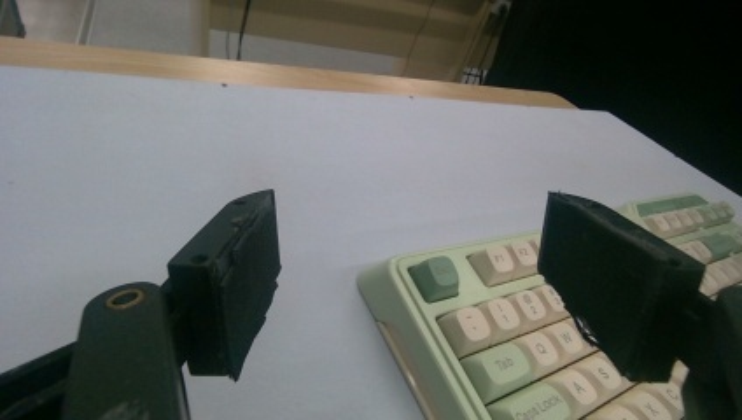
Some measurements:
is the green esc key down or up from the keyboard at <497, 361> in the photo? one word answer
Up.
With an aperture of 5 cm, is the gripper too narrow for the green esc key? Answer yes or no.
No.
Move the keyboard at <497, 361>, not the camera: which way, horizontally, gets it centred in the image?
Left.
